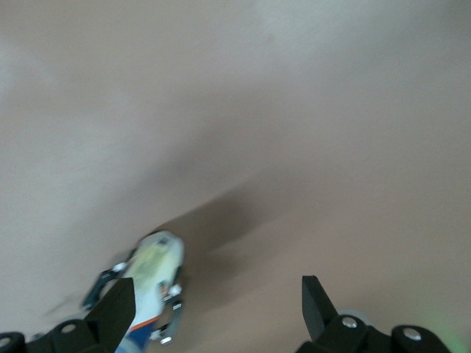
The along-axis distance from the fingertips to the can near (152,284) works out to 19.0 centimetres.
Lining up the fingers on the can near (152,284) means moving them 9.5 centimetres to the left and 9.9 centimetres down.
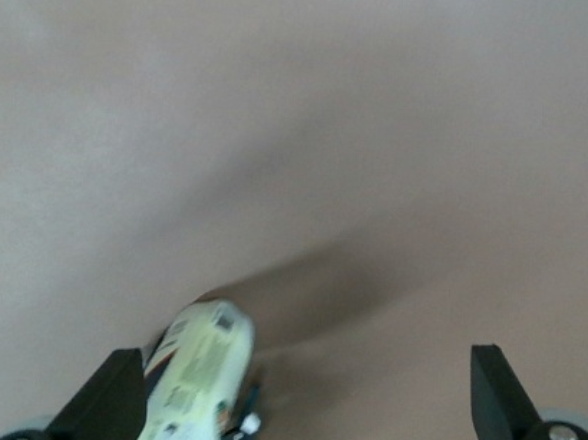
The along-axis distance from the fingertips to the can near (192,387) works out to 21.2 centimetres.
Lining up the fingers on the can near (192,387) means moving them 9.4 centimetres to the left and 13.0 centimetres down.
